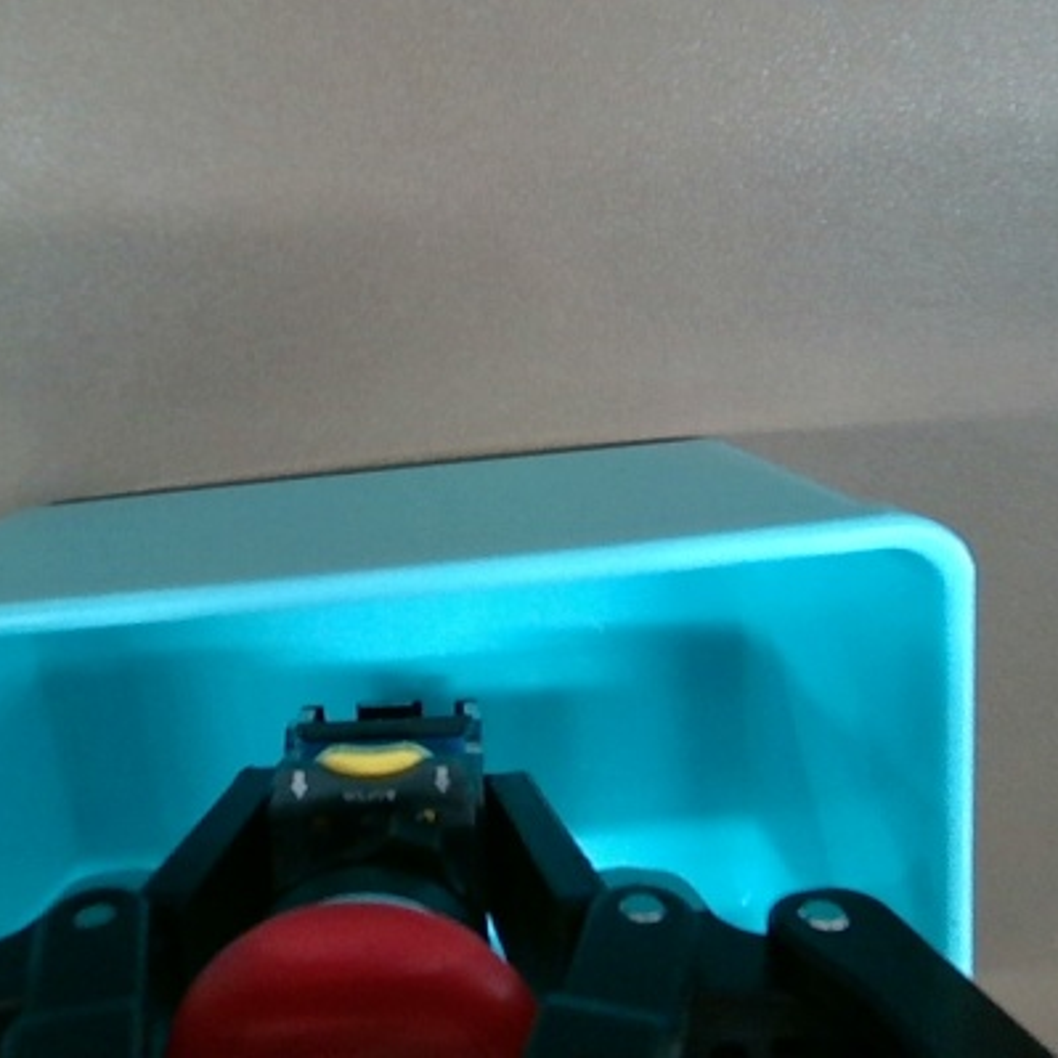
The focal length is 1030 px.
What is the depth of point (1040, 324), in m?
0.170
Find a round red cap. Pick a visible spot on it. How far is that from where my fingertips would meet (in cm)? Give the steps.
Where the fingertips would meet: pixel (389, 821), depth: about 16.4 cm
Round red cap: pixel (353, 993), depth: about 10.0 cm
Forward = object depth - fingertip depth = 10.0 - 16.4 = -6.4 cm
Right of the fingertips: about 0.1 cm
Down from the fingertips: about -0.8 cm
Total distance = sqrt(forward^2 + right^2 + down^2) = sqrt((-6.4)^2 + 0.1^2 + (-0.8)^2) = 6.5 cm
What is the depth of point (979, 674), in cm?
18.3
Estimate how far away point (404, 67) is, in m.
0.162
